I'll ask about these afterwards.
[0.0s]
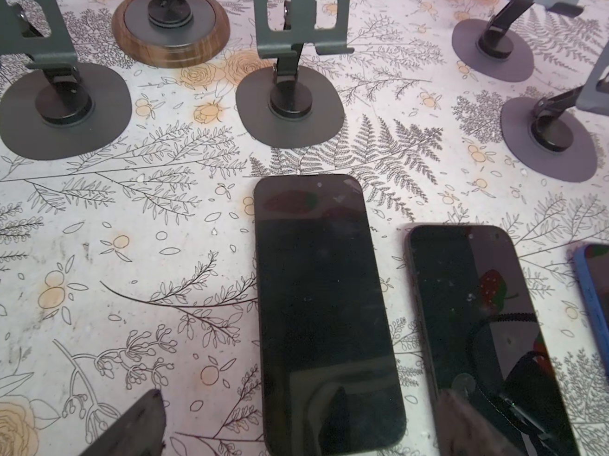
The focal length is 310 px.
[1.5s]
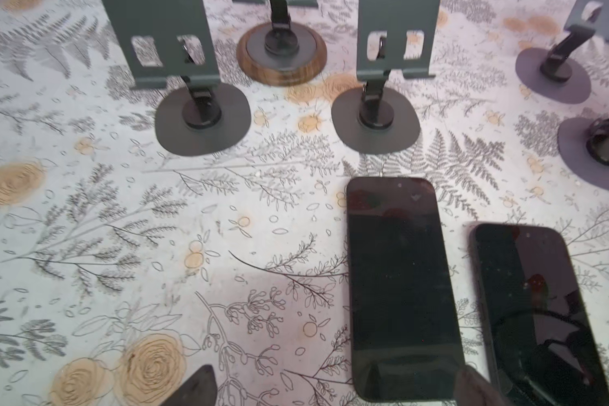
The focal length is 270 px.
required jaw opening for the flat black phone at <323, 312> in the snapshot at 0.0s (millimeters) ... 71
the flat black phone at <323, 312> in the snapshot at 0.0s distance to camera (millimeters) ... 173
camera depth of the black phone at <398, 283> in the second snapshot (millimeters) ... 190
